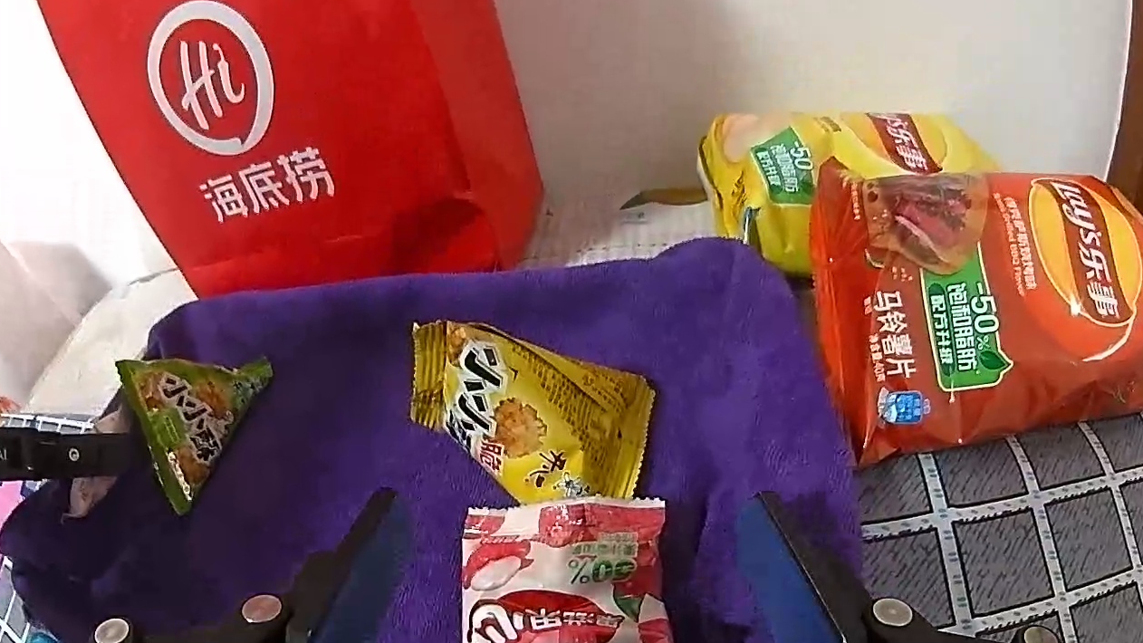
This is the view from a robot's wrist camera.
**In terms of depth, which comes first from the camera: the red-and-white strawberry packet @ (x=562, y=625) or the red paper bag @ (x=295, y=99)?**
the red-and-white strawberry packet

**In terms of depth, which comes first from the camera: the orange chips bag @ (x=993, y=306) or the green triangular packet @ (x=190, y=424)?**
the orange chips bag

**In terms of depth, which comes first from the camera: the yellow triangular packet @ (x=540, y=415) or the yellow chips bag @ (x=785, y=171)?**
the yellow triangular packet

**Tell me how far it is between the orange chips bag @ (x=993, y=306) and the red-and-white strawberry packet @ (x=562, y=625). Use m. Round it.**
0.17 m

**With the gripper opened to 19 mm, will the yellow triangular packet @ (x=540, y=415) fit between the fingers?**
no

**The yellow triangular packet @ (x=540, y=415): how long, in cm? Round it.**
8 cm

